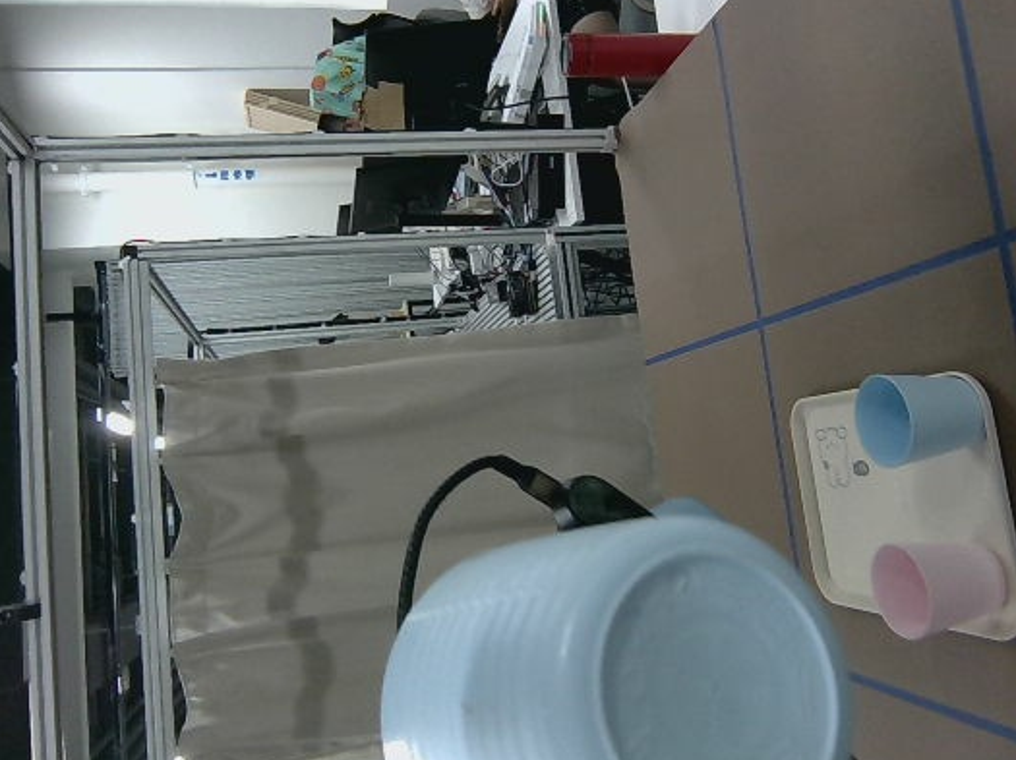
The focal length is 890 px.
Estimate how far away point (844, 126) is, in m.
0.901
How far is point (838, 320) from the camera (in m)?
0.935
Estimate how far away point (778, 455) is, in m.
1.076
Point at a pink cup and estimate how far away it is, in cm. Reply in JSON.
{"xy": [933, 586], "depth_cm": 70.1}
